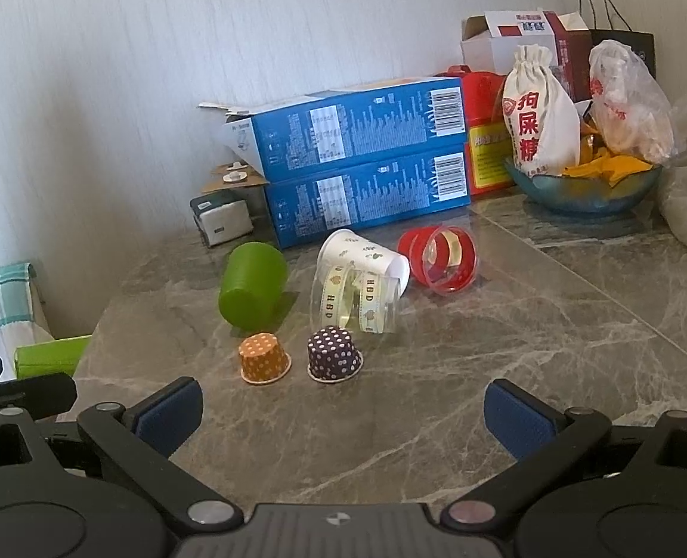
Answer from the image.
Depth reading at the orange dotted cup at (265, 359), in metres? 0.382 m
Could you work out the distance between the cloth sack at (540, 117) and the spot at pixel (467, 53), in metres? 0.390 m
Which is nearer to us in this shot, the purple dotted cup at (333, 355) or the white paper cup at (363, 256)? the purple dotted cup
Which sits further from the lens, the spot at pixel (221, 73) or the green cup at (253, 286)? the spot at pixel (221, 73)
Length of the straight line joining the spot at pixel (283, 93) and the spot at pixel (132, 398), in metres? 0.637 m
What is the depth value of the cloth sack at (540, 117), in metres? 0.518 m
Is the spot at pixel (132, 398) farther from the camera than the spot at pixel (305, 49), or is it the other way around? the spot at pixel (305, 49)
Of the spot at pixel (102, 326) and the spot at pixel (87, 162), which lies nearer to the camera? the spot at pixel (102, 326)
